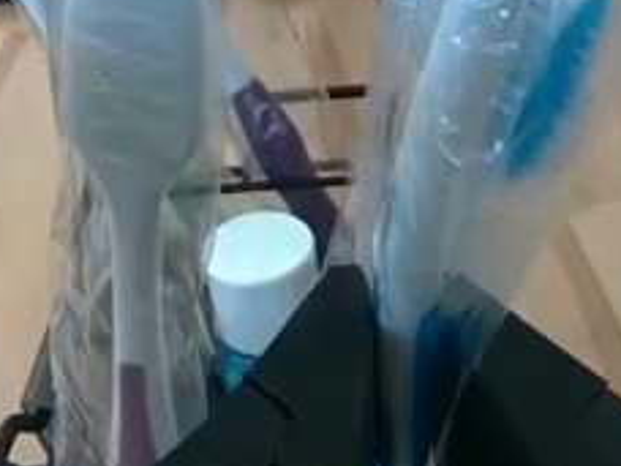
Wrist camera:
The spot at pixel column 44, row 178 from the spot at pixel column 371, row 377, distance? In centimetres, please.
34.7 centimetres
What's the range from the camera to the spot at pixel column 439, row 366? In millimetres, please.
86 millimetres
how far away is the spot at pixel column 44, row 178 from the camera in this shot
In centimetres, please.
40.1 centimetres
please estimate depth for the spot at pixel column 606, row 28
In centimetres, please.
7.3 centimetres
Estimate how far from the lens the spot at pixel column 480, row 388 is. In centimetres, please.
7.8 centimetres
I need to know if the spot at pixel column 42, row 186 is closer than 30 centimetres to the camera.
Nope
